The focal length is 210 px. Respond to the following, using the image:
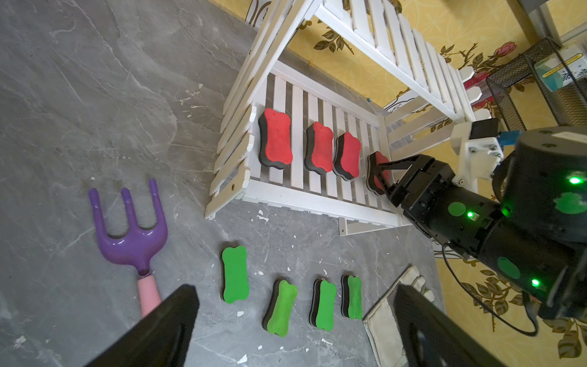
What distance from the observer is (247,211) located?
1.229 ft

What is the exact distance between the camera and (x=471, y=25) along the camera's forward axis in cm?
53.5

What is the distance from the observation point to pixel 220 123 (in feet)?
1.293

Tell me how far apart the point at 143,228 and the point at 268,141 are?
0.674ft

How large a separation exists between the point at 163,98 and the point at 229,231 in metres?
0.235

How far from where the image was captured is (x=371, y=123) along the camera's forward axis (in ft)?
1.404

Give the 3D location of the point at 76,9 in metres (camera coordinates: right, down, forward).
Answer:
(-0.332, -0.248, 0.313)

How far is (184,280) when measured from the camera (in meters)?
0.296

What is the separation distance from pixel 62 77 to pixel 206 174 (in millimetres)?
220

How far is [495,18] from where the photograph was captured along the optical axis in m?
0.520

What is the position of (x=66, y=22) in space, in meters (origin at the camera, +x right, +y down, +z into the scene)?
(-0.334, -0.221, 0.302)

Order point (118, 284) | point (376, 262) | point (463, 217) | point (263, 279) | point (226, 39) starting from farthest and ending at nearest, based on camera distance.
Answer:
point (376, 262), point (226, 39), point (263, 279), point (118, 284), point (463, 217)

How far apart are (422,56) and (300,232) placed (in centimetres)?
32.5

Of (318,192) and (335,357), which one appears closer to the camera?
(318,192)

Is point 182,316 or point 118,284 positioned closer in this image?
point 182,316

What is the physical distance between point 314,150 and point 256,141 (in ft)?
0.260

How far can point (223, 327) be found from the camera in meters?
0.305

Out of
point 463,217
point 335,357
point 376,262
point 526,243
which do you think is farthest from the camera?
point 376,262

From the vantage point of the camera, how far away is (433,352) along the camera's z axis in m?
0.079

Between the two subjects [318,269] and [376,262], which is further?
[376,262]

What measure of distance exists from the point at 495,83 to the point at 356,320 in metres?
0.753

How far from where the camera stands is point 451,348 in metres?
0.065

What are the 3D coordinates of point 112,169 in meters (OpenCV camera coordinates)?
(-0.246, -0.018, 0.286)
